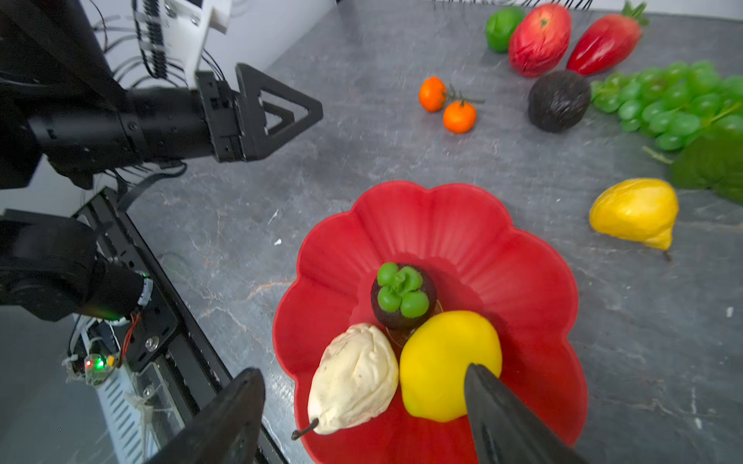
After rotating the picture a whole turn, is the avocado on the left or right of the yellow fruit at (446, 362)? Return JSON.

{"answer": "right"}

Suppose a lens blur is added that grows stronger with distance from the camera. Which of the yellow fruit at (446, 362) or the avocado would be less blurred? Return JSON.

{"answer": "the yellow fruit"}

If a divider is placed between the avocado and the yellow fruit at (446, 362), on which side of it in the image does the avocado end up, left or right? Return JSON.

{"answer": "right"}

